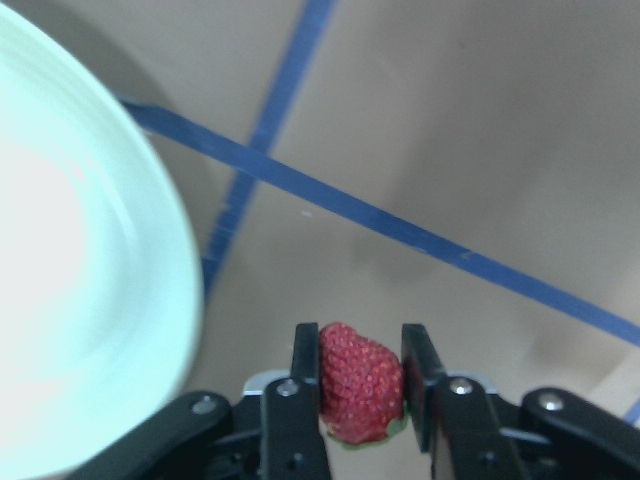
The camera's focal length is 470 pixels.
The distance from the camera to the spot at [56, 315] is 19.3 centimetres.
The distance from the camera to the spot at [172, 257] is 17.5 centimetres.
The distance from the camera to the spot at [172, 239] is 17.1 centimetres.
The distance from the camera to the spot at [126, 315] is 19.3 centimetres.
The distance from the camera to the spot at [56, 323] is 19.5 centimetres.
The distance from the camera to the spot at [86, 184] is 17.4 centimetres.
